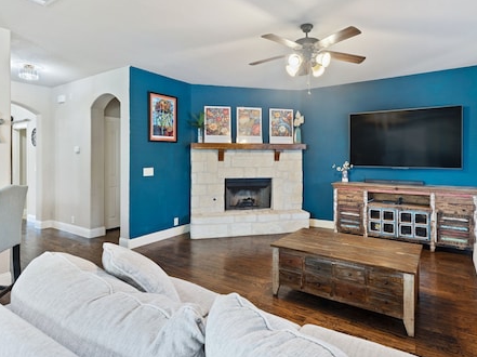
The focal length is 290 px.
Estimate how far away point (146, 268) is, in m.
1.249
